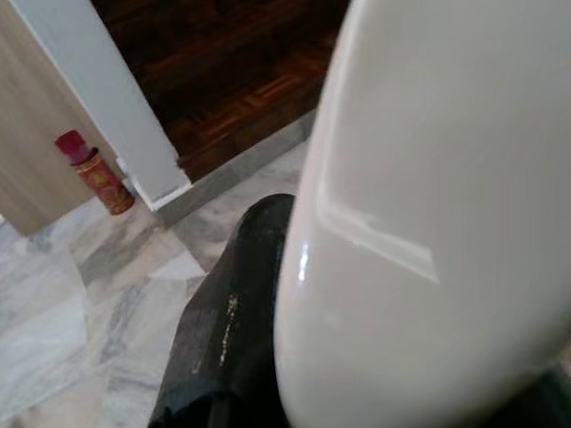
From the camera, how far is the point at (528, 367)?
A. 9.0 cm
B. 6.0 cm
B. 6.0 cm
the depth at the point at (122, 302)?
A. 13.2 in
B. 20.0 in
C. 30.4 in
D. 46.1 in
D. 46.1 in
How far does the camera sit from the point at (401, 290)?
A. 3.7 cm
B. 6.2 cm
B. 6.2 cm
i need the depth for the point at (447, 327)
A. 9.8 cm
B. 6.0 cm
B. 6.0 cm
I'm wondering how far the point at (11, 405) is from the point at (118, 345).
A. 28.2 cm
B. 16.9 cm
A. 28.2 cm
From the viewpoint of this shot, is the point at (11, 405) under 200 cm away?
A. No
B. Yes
B. Yes
